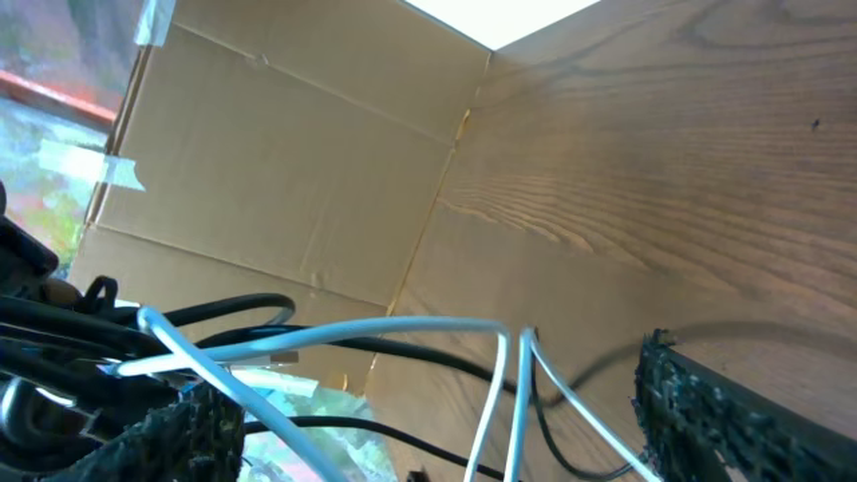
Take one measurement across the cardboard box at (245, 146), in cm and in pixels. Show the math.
True size ≈ 59.0 cm
Edges: (125, 109), (431, 203)
Apparent size = √((431 - 125)² + (203 - 109)²) = 320 px
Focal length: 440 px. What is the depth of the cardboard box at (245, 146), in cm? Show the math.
Depth = focal length × true size / apparent size = 440 × 59.0 / 320 = 81.1 cm
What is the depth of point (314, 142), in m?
0.853
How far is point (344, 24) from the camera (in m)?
0.826
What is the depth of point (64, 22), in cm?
70.4
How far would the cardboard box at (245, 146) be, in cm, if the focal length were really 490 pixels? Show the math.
Depth = focal length × true size / apparent size = 490 × 59.0 / 320 = 90.3 cm
